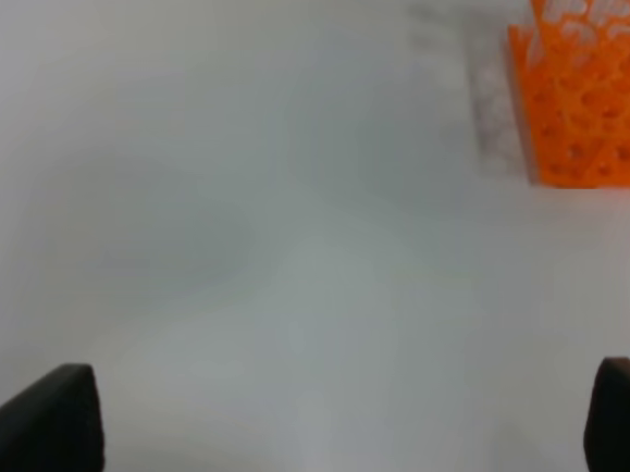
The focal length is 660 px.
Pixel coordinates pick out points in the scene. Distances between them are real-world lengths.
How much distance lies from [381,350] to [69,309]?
0.188 meters

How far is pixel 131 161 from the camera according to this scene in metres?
0.466

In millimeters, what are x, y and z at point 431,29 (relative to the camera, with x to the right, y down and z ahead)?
(100, -177, 570)

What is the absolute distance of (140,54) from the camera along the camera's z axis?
526 millimetres

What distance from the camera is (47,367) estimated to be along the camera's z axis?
1.239 feet

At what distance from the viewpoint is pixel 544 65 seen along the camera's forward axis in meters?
0.507

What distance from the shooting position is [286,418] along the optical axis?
1.218ft

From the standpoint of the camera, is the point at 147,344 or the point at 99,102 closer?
the point at 147,344

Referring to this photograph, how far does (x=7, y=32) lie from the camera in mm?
531

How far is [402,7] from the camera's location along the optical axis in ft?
1.916

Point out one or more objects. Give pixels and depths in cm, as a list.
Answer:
- rack (596, 101): 45.9 cm

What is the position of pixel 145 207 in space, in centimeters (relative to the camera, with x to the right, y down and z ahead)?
(-11.3, -1.9, 44.5)

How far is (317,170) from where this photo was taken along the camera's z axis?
47.4 centimetres

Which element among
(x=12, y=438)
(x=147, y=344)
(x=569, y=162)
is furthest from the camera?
(x=569, y=162)

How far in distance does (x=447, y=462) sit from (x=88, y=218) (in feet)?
0.884

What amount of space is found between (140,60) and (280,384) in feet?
0.944

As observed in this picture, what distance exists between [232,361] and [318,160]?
6.54 inches

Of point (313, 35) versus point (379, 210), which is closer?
point (379, 210)
